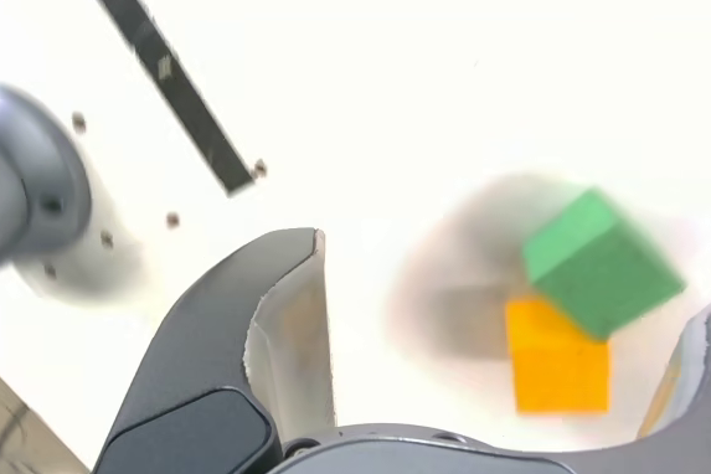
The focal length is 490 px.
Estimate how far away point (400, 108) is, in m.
0.215
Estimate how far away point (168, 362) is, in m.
0.080
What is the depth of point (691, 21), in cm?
17.5
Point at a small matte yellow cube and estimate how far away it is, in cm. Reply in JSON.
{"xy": [562, 367], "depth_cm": 21.3}
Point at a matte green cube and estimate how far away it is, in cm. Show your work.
Pixel: (590, 259)
Edge pixels: (550, 222), (642, 314)
Span in pixels = √((642 - 550)² + (314 - 222)²) = 130 px
Physical span ≈ 5.3 cm
Depth = focal length × physical span / span in pixels = 490 × 5.3 / 130 = 20.0 cm
